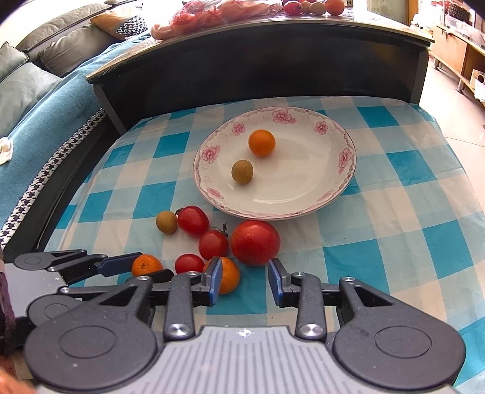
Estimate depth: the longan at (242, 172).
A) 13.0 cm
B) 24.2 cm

B) 24.2 cm

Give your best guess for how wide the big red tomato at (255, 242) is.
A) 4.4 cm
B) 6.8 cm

A) 4.4 cm

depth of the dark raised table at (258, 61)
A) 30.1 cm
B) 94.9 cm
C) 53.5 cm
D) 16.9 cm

A) 30.1 cm

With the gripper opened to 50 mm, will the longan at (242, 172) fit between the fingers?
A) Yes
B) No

A) Yes

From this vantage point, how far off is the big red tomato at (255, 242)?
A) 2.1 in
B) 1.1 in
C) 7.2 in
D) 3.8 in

C) 7.2 in

